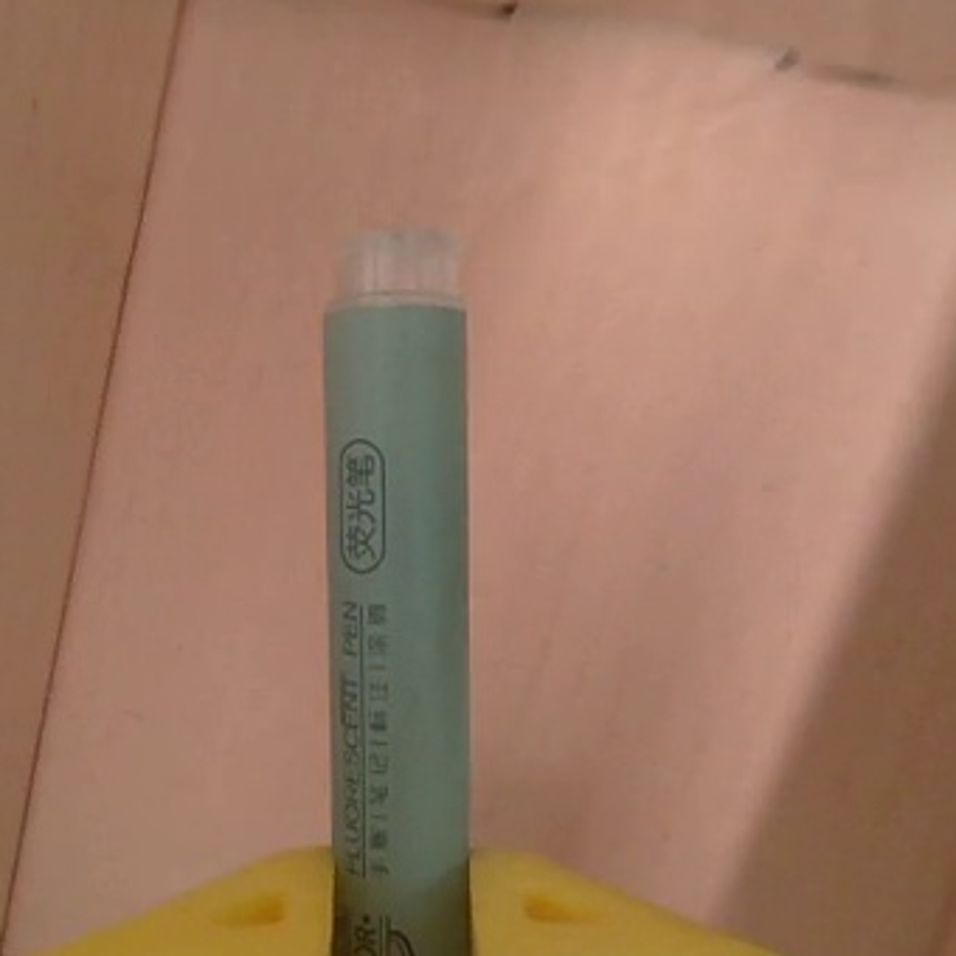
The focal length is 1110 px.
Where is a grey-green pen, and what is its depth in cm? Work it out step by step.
Position in the image: (397, 631)
Endpoints: (333, 699), (468, 698)
Span in pixels = sqrt((468 - 333)**2 + (699 - 698)**2) = 135 px
Real span ~ 1.1 cm
Depth = focal length * real span / span in pixels = 1110 * 1.1 / 135 = 9.0 cm
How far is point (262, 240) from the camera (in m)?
0.119
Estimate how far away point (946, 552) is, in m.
0.097
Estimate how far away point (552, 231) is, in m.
0.107
